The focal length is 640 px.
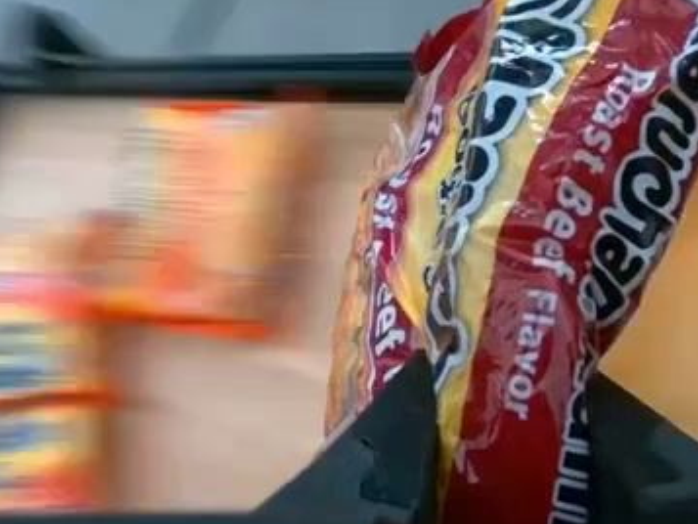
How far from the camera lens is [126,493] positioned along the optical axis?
0.320 meters

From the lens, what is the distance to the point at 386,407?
0.080m

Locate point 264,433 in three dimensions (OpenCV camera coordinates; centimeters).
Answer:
(-3.9, 8.0, 30.3)

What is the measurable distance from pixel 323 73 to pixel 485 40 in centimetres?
28.8

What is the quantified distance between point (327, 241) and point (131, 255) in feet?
0.324

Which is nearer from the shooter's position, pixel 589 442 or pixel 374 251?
pixel 589 442

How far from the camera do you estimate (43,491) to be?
0.306 m

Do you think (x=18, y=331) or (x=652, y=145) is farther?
(x=18, y=331)

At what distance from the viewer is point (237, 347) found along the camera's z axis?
33.1 centimetres

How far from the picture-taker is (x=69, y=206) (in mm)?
437

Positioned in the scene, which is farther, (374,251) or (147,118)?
(147,118)

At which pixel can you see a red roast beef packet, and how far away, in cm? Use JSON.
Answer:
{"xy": [548, 214], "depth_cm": 7.7}

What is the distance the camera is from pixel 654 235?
7.9cm

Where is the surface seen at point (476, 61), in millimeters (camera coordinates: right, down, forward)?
(22, -35, 110)

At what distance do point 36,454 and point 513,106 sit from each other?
31.2 centimetres

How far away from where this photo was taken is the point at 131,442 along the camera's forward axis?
0.333m

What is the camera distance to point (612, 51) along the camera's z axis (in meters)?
0.084
